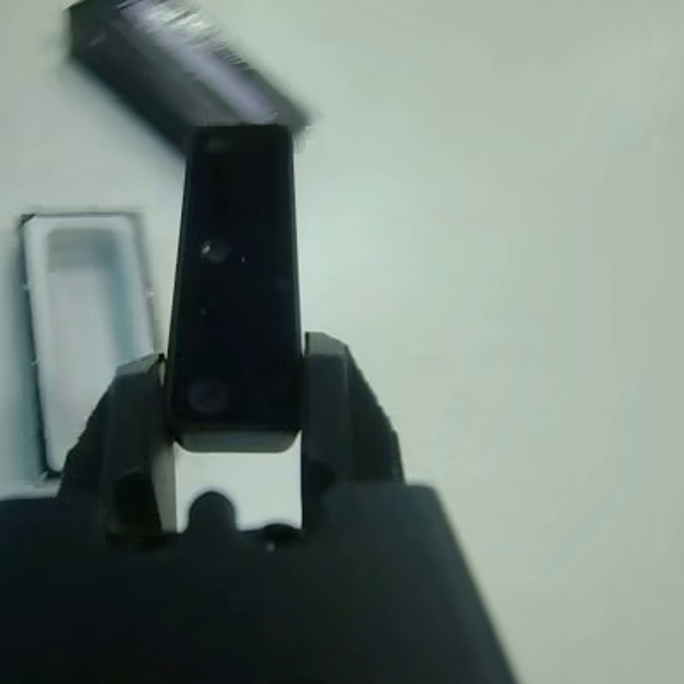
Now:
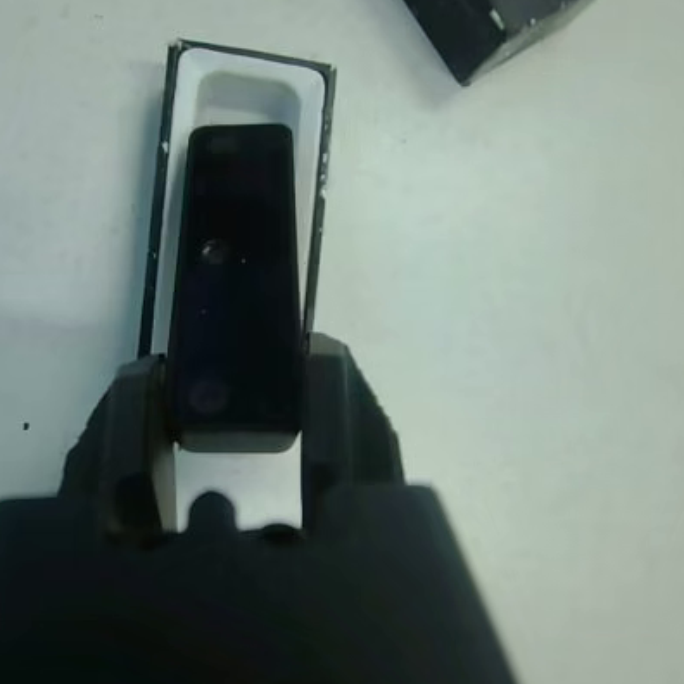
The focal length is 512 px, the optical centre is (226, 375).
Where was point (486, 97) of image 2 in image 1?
hidden
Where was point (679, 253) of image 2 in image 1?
[415, 285]
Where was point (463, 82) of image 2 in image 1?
hidden
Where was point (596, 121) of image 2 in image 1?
[333, 212]
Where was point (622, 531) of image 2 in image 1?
[441, 489]
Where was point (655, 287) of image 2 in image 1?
[406, 311]
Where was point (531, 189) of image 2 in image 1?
[301, 265]
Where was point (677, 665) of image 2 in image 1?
[521, 584]
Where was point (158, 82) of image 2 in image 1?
[12, 243]
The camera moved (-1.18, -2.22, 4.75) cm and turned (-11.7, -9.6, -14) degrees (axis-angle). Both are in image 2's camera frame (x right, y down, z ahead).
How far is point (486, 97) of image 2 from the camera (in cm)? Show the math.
Match in image 1: hidden, so can't triangulate
Estimated depth ≈ 18.0 cm
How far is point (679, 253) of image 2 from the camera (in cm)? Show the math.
Match in image 1: (415, 285)
Lens distortion: small
Without the rotation = (415, 285) rotated by (11.7, 9.6, 14) degrees = (566, 228)
Disparity in x = 566 - 679 = -113 px
Pixels from centre = 566 - 226 = 340 px
Depth = (focal length · move right - pixels from centre · move ahead) / disparity = (512 · (-1.18) - 340 · 4.75) / (-113) = (-604.16 - 1615) / (-113) = -2219.16 / (-113) = 19.6 cm
